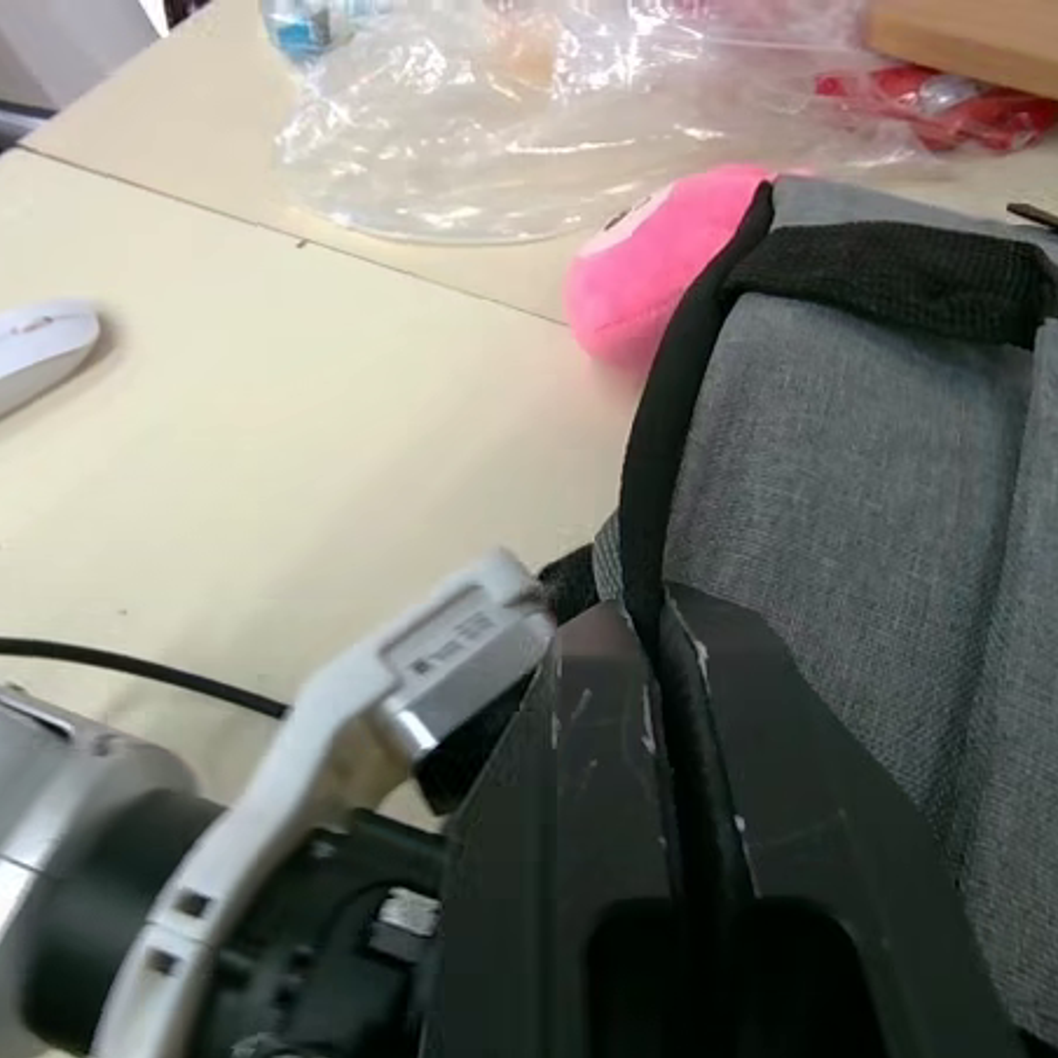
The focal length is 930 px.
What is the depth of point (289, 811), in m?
0.15
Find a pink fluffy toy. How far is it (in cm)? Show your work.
Position in the image: (637, 268)
Edge pixels: (587, 350), (701, 173)
Apparent size = sqrt((701 - 587)**2 + (350 - 173)**2) = 211 px
Real size ~ 7.3 cm
Distance = focal length * real size / apparent size = 930 * 7.3 / 211 = 32.2 cm
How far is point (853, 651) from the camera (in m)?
0.10
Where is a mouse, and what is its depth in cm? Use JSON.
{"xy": [8, 361], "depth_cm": 43.4}
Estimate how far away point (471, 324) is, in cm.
39.4
